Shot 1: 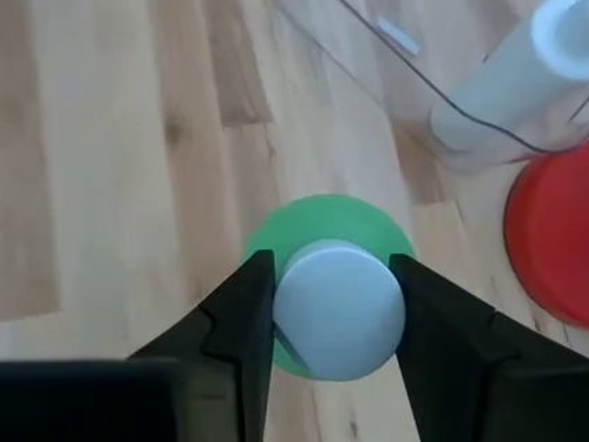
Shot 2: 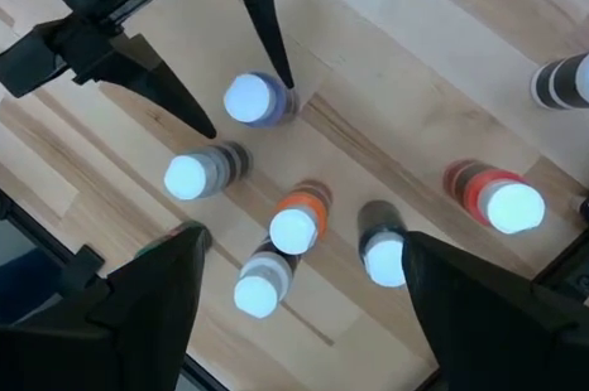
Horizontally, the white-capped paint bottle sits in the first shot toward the right.
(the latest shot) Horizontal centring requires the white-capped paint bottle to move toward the right.
